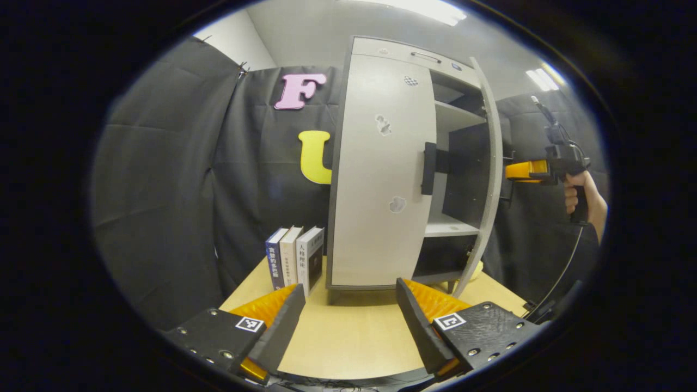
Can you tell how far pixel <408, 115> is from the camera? 0.411 metres
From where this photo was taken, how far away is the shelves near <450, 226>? 0.560 metres
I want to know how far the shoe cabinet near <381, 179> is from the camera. 0.440 metres
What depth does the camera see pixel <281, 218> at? 0.920 metres
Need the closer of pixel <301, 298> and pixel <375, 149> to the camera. pixel <301, 298>
